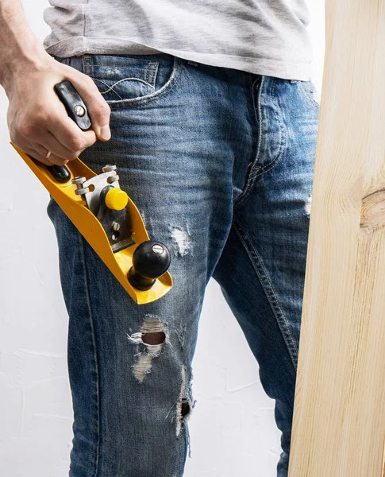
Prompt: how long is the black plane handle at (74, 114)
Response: 11.2 cm

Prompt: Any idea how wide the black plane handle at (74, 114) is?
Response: 2.7 cm

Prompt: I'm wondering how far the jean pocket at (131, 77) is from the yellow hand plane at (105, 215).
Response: 17.0 cm

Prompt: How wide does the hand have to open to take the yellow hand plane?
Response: 7.0 cm

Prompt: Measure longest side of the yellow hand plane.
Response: 27.6 cm

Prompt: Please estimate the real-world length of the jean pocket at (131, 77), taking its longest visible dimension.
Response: 12.8 cm

